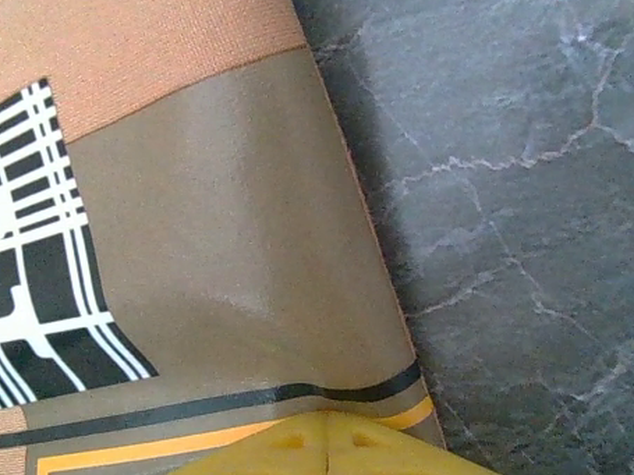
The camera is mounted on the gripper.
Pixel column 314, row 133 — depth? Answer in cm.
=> 7.7
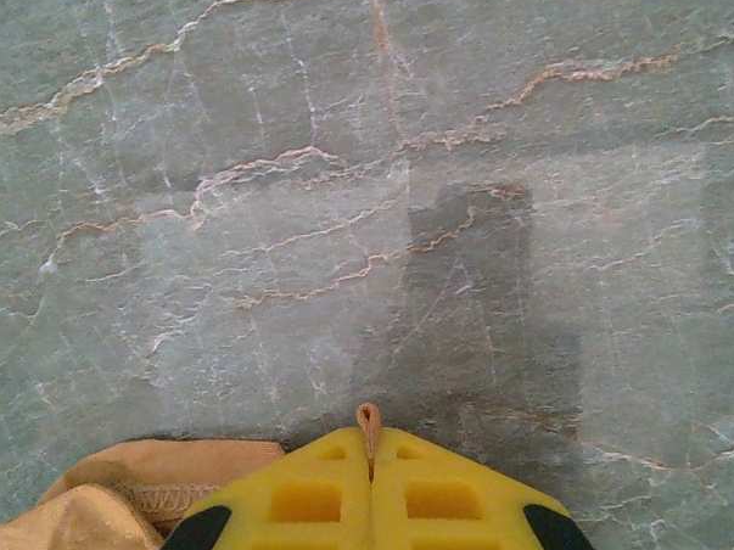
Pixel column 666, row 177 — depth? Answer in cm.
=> 9.9
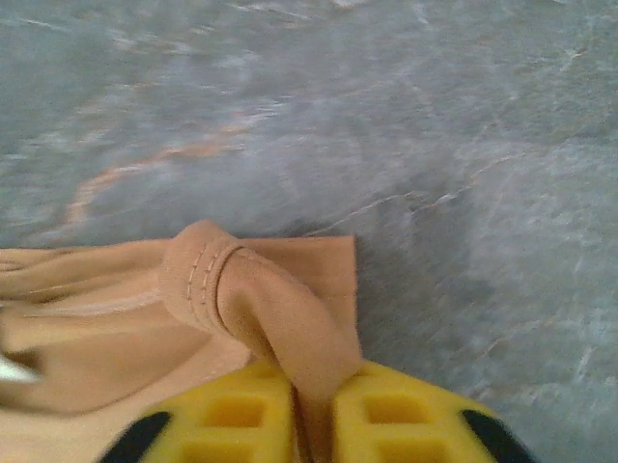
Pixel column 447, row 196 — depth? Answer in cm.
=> 11.2
